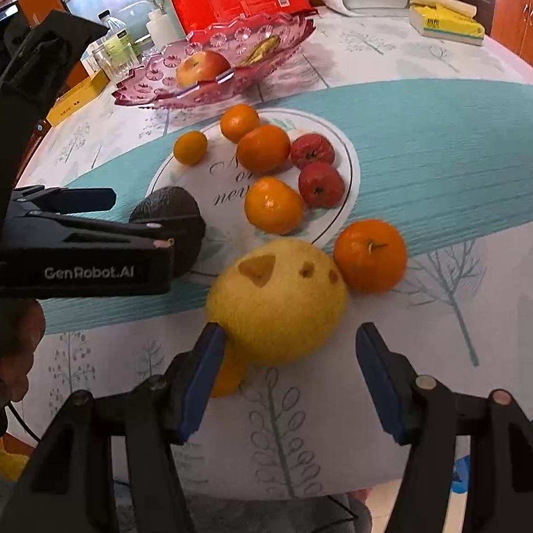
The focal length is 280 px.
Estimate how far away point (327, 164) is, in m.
0.19
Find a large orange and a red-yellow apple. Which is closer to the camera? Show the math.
Large orange: at (370, 253), depth: about 14.6 cm
Red-yellow apple: at (199, 66), depth: about 26.7 cm
Compare the depths: 14.6 < 26.7
Closer: large orange
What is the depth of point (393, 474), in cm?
11.7
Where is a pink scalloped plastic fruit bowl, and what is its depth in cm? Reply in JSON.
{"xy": [151, 85], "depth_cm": 31.5}
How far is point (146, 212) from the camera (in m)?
0.17
